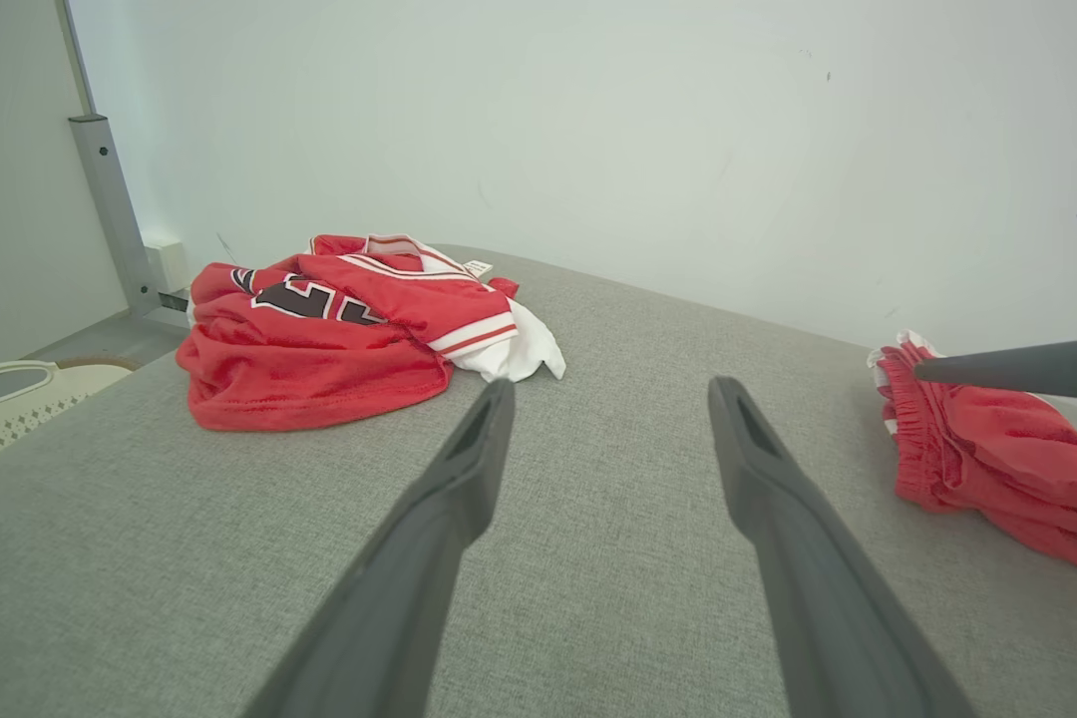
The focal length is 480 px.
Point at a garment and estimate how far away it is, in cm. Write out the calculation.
Pixel: (332, 335)
Opposite edges: (178, 360), (504, 293)
Apparent size = sqrt((504 - 178)^2 + (360 - 293)^2) = 333 px
Actual size ≈ 19.4 cm
Depth = focal length * actual size / apparent size = 480 * 19.4 / 333 = 28.0 cm
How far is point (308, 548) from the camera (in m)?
0.212
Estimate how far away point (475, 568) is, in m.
0.215
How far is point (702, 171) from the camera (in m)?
0.593
